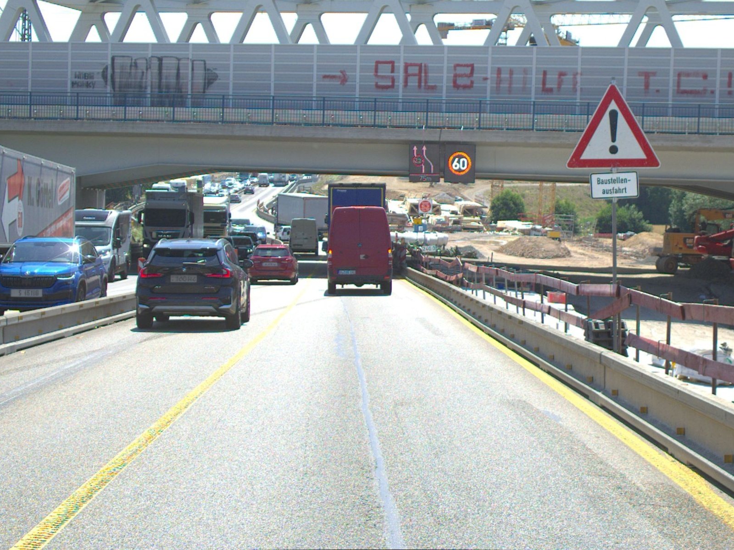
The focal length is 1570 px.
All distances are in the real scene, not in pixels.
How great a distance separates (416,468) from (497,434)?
214 centimetres

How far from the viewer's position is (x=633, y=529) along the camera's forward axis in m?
8.52

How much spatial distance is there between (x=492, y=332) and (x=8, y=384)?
492 inches

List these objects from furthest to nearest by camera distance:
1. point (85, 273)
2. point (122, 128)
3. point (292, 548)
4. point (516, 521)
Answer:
point (122, 128) → point (85, 273) → point (516, 521) → point (292, 548)

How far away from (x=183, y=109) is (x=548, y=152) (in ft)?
57.3

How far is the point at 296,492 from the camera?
9.82 metres

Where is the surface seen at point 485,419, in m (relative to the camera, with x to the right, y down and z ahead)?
(1.04, 1.27, 13.87)

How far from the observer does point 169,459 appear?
11.2 metres

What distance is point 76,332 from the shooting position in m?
24.9

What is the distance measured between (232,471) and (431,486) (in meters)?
1.43

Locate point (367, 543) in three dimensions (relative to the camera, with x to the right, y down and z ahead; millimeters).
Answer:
(3, 1372, 8074)

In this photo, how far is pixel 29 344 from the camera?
2180 cm

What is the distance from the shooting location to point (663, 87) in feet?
259

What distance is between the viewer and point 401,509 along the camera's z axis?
358 inches

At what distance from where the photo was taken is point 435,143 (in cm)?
6809

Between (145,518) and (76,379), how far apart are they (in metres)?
8.93

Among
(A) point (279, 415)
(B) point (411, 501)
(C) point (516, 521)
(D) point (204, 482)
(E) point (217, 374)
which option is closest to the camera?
(C) point (516, 521)

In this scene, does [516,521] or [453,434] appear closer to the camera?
[516,521]

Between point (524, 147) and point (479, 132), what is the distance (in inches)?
97.9

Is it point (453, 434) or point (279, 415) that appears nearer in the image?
point (453, 434)

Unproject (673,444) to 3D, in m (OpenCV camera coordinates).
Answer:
(2.29, 1.27, 11.77)

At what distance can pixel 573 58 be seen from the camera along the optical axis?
79.8 metres

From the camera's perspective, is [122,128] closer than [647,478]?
No
